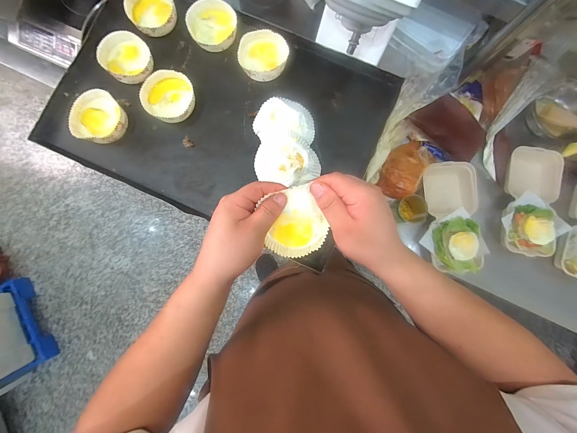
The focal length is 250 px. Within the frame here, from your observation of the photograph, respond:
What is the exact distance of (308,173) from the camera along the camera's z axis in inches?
17.74

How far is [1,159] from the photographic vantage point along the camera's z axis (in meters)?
1.54

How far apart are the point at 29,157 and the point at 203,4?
1779mm

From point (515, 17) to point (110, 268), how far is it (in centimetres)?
194.5

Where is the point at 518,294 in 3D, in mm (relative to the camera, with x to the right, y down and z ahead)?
(736, 250, 793)

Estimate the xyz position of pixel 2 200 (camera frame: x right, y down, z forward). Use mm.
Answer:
(-1800, -98, 1557)

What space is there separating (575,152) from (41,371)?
8.620 ft

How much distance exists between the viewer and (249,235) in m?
0.28

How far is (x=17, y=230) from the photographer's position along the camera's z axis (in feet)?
5.03

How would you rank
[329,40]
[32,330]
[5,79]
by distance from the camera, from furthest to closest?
[5,79]
[32,330]
[329,40]

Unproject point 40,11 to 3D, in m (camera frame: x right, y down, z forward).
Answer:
(-0.656, -0.540, 0.654)

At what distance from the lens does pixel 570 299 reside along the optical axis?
2.410 feet

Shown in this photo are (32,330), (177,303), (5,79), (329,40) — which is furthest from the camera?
(5,79)

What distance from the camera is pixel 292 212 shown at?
0.32 metres

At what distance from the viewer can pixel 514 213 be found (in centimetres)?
69.6

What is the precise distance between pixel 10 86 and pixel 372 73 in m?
2.42

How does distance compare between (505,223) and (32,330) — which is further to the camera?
(32,330)

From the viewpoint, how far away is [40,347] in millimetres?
1356

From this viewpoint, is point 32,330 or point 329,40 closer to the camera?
point 329,40

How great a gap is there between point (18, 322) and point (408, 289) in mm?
1938

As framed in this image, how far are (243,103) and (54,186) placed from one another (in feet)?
5.55

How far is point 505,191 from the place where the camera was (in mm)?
737

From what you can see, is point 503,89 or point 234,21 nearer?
point 234,21
